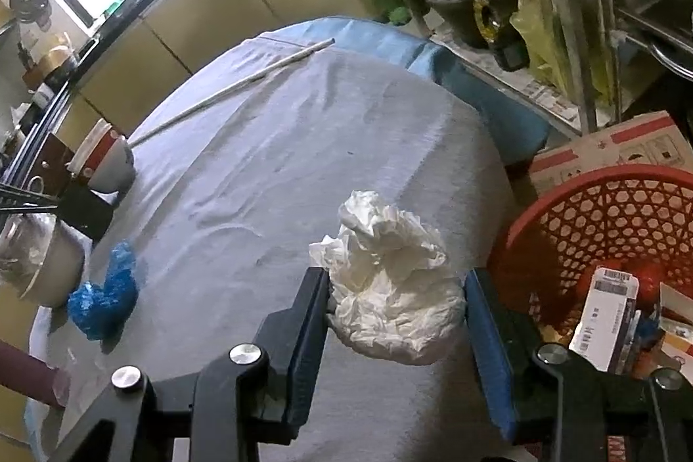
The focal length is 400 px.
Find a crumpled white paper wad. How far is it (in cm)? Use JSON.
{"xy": [394, 296], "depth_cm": 11.0}
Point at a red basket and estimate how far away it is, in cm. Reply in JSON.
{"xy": [644, 198], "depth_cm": 29.5}
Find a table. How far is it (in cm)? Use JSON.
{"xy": [276, 184], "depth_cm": 39.4}
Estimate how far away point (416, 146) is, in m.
0.325
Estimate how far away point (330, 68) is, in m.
0.457
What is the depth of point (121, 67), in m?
1.324
